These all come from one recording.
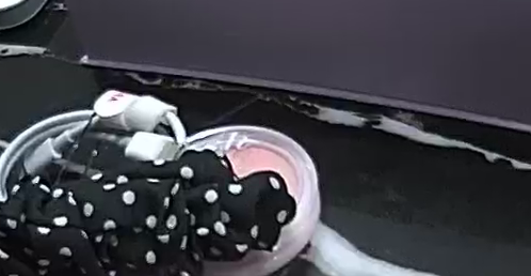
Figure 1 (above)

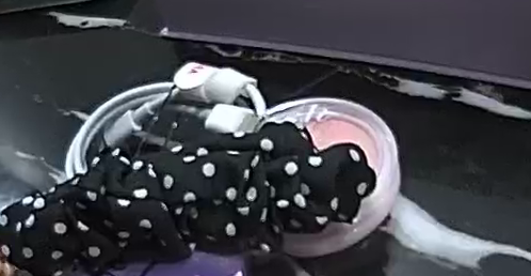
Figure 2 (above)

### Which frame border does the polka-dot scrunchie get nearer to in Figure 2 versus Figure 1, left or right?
right

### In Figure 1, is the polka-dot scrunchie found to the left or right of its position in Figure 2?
left

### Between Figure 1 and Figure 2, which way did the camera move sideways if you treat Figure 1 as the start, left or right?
left

